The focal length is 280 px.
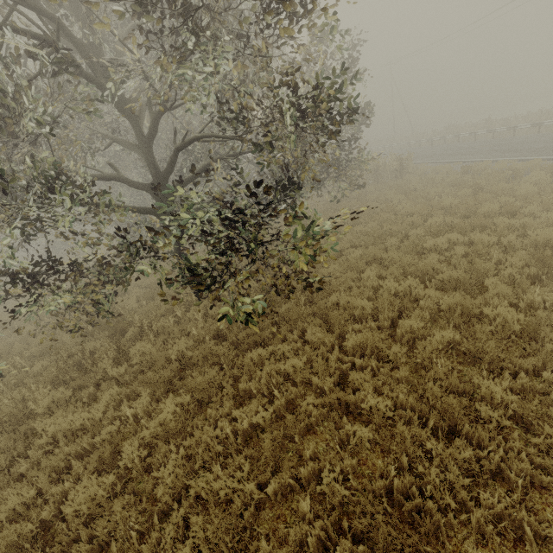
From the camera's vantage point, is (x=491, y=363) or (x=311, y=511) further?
(x=491, y=363)

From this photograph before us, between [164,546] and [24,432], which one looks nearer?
[164,546]

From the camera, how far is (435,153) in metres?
25.4

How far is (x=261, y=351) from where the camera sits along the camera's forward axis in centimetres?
584

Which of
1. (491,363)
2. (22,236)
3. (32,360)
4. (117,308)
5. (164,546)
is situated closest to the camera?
(164,546)

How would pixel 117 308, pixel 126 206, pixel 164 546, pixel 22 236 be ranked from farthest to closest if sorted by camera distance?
1. pixel 117 308
2. pixel 126 206
3. pixel 22 236
4. pixel 164 546

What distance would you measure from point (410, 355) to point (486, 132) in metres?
29.8

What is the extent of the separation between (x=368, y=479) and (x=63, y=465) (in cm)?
507

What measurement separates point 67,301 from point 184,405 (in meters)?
3.53

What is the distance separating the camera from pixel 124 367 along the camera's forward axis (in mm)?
7027

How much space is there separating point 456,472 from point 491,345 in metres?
2.31

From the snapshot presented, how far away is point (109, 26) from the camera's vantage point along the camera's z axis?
3898mm

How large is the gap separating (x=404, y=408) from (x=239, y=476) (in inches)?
105

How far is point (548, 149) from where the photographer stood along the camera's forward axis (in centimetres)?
1566

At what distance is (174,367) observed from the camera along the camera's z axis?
20.6 feet

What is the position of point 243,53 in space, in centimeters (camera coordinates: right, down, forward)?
(-60, -404, 500)

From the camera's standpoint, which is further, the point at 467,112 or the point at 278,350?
the point at 467,112

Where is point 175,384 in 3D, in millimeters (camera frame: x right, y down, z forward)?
(-2280, 2436, 6262)

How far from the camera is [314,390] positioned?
17.3ft

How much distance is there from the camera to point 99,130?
8359 mm

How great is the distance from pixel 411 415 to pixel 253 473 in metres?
2.35

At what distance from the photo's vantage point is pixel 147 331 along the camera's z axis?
317 inches
